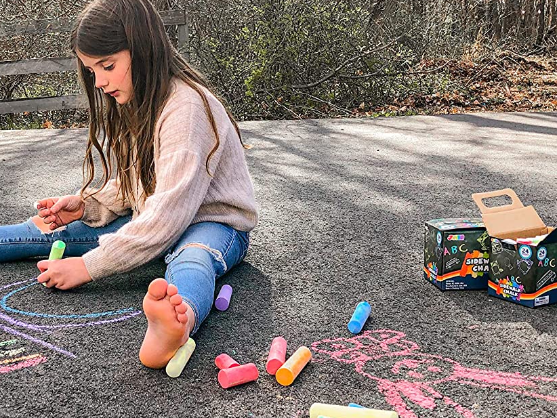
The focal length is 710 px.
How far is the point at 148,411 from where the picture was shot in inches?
71.3

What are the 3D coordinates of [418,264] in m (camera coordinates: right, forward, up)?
(0.60, 3.17, -0.24)

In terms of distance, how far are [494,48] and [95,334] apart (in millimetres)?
11797

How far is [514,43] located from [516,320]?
13.7 meters

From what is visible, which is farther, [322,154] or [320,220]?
[322,154]

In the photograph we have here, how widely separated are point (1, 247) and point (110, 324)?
926 millimetres

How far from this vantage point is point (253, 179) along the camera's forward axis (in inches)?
205

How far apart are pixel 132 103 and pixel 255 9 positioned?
23.6ft

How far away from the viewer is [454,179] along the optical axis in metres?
5.06

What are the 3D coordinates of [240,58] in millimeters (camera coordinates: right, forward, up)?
(-523, 9751, 2056)

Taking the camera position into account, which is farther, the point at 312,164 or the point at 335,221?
the point at 312,164

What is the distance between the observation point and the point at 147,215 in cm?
249

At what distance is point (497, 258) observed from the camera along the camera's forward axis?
2744 millimetres

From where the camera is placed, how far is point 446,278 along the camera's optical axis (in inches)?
111

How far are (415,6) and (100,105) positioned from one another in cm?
991

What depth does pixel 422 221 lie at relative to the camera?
3.91m

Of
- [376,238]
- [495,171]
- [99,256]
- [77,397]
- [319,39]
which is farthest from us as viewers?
[319,39]

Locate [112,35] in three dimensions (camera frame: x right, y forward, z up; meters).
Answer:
(-0.61, 2.58, 0.64)

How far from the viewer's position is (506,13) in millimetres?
16650

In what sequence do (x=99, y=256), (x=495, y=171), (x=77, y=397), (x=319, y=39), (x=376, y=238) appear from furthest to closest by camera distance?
(x=319, y=39)
(x=495, y=171)
(x=376, y=238)
(x=99, y=256)
(x=77, y=397)

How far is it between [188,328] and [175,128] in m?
0.86

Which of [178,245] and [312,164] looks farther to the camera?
[312,164]

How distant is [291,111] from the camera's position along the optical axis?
9.78 meters
